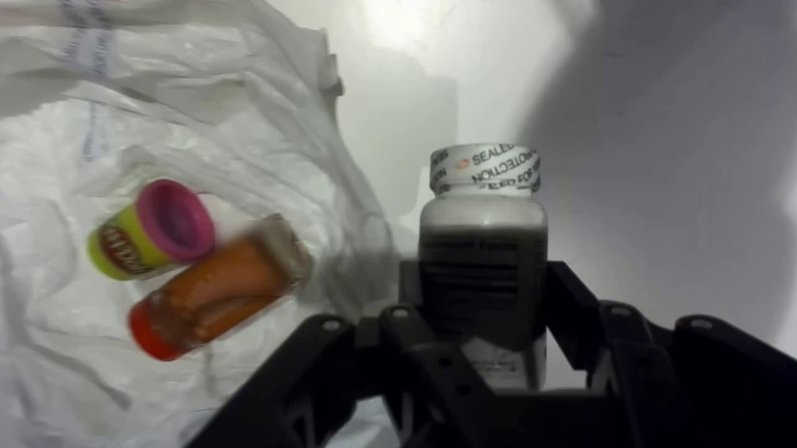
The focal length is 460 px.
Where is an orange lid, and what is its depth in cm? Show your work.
Location: (153, 344)
Edges: (132, 307), (171, 360)
Span in the image = √((171 − 132)² + (360 − 307)²) = 66 px
Real span ≈ 4.0 cm
Depth = focal length × real span ÷ span in the image = 460 × 4.0 ÷ 66 = 27.9 cm
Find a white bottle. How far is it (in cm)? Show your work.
Location: (482, 244)
Edges: (420, 264), (545, 267)
Span in the image = √((545 − 420)² + (267 − 264)²) = 125 px
Real span ≈ 4.2 cm
Depth = focal length × real span ÷ span in the image = 460 × 4.2 ÷ 125 = 15.5 cm
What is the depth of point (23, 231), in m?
0.296
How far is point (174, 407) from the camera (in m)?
0.314
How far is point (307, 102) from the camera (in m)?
0.241
